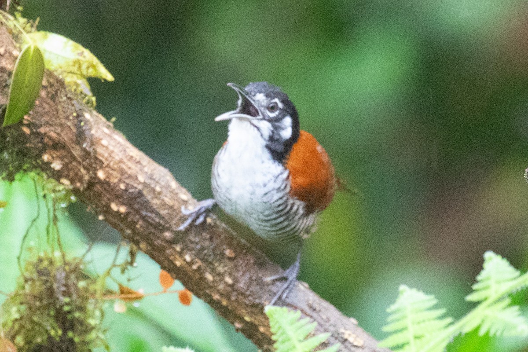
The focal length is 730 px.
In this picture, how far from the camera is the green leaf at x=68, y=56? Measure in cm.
34.9cm.
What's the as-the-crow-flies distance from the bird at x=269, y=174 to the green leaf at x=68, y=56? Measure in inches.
4.6in.
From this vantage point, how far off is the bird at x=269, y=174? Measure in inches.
15.0in.
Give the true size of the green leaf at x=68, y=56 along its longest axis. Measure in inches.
1.8in.
